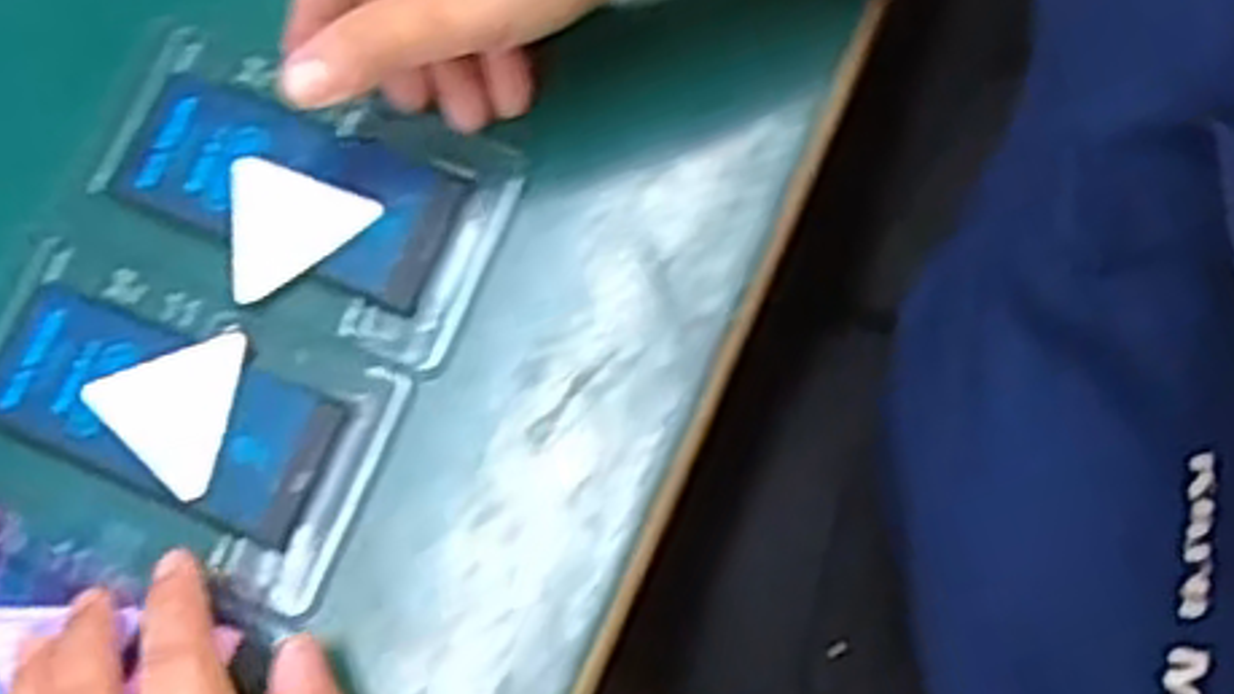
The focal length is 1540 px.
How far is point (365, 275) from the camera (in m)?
0.459
